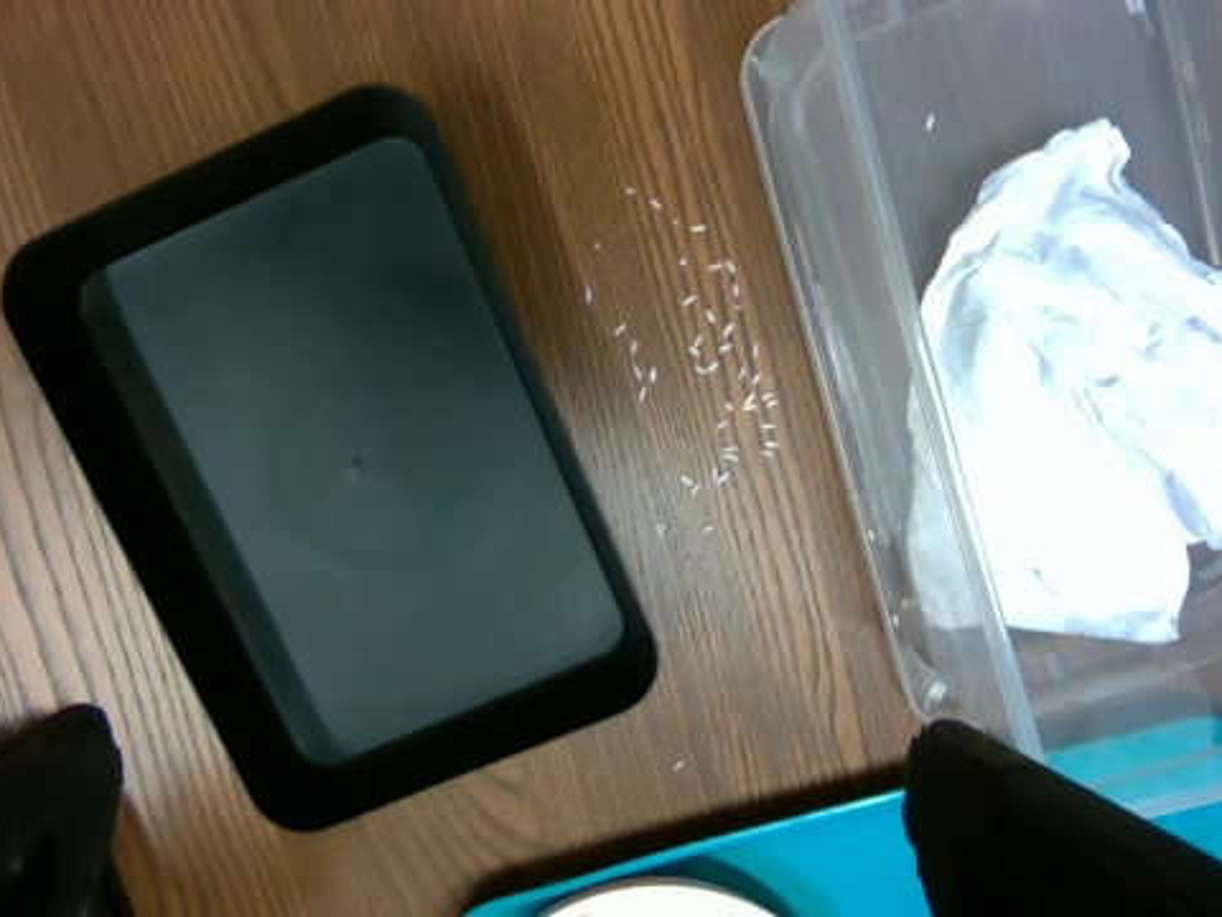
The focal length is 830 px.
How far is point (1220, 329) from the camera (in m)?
0.313
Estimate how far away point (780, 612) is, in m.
0.381
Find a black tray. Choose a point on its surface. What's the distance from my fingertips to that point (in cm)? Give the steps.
Where the fingertips would meet: pixel (509, 755), depth ≈ 9.5 cm
Black tray: pixel (263, 322), depth ≈ 36.4 cm
Forward = object depth − fingertip depth = 36.4 − 9.5 = 26.9 cm
Right of the fingertips ≈ -11.1 cm
Down from the fingertips ≈ -9.5 cm
Distance = √(forward² + right² + down²) = √(26.9² + (-11.1)² + (-9.5)²) = 30.6 cm
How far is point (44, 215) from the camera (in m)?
0.361
